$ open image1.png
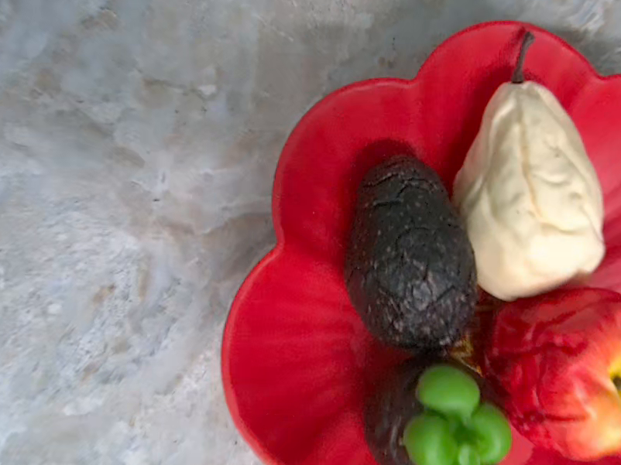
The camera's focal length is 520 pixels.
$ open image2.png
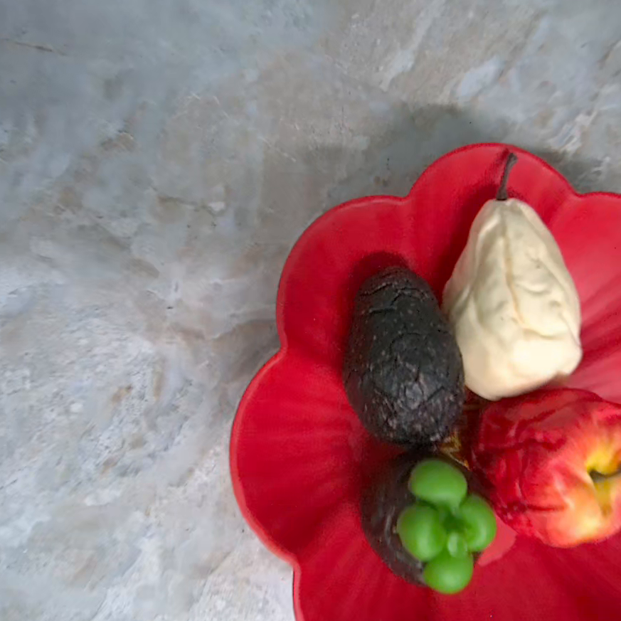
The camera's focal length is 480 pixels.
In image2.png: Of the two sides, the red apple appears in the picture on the right.
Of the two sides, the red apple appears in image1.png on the right.
